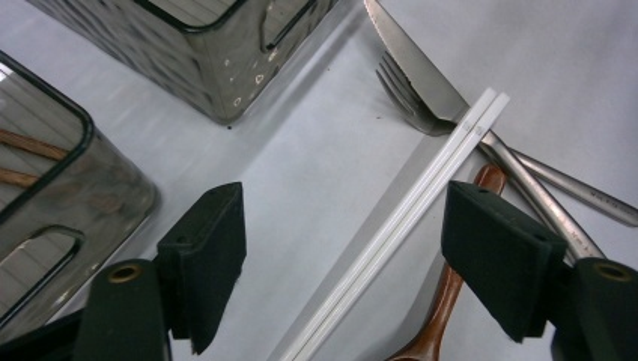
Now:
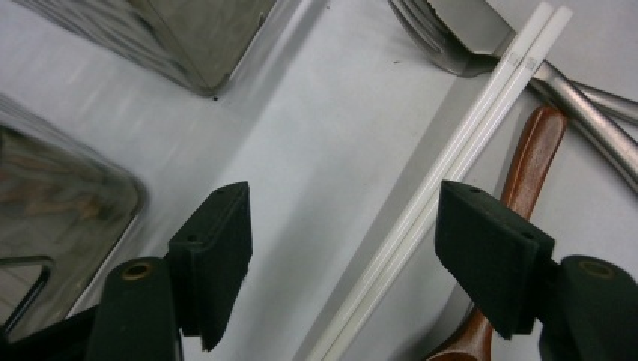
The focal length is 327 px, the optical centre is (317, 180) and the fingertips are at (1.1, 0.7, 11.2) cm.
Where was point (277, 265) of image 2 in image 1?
[265, 271]
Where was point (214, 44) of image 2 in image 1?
[239, 84]
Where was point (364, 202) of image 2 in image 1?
[344, 225]
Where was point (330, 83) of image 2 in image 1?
[324, 127]
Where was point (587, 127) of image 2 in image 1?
[521, 184]
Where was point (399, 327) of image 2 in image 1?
[364, 334]
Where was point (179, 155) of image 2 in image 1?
[193, 169]
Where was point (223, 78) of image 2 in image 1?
[239, 112]
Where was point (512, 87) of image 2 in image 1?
[465, 146]
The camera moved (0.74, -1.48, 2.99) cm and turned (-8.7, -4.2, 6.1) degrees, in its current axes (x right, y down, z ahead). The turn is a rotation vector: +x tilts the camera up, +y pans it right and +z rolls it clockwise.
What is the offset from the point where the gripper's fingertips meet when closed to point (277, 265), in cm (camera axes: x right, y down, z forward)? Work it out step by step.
Match in image 1: (265, 271)
Lens distortion: small
With the camera's turn undone = (265, 271) rotated by (8.7, 4.2, -6.1) degrees = (298, 222)
Disparity in y = 222 - 265 = -43 px
Pixels from centre = 222 - 180 = 42 px
Depth = (focal length * move down - pixels from centre * move ahead) / disparity = (327 * (-1.48) - 42 * 2.99) / (-43) = (-483.96 - 125.58) / (-43) = -609.54 / (-43) = 14.2 cm
Right of the camera = (x - centre x) * depth / focal length = (277 - 317) * 14.2 / 327 = -1.7 cm
Down from the camera = (y - centre y) * depth / focal length = (265 - 180) * 14.2 / 327 = 3.7 cm
Offset = (right, down, depth) - fingertips = (-1.7, 3.7, 14.2) - (1.1, 0.7, 11.2) = (-2.8, 3.0, 3.0) cm
Would closing now pinch that exact spot? no
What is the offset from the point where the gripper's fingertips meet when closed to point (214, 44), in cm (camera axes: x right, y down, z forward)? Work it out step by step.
Match in image 1: (239, 84)
Lens distortion: small
With the camera's turn undone = (239, 84) rotated by (8.7, 4.2, -6.1) degrees = (247, 37)
Disparity in x = 247 - 214 = 33 px
Pixels from centre = 247 - 317 = -70 px
Depth = (focal length * move right - pixels from centre * move ahead) / disparity = (327 * 0.74 - (-70) * 2.99) / 33 = (241.98 - (-209.3)) / 33 = 451.28 / 33 = 13.7 cm
Right of the camera = (x - centre x) * depth / focal length = (214 - 317) * 13.7 / 327 = -4.3 cm
Down from the camera = (y - centre y) * depth / focal length = (44 - 180) * 13.7 / 327 = -5.7 cm
Offset = (right, down, depth) - fingertips = (-4.3, -5.7, 13.7) - (1.1, 0.7, 11.2) = (-5.4, -6.4, 2.5) cm
Would closing now pinch that exact spot? no
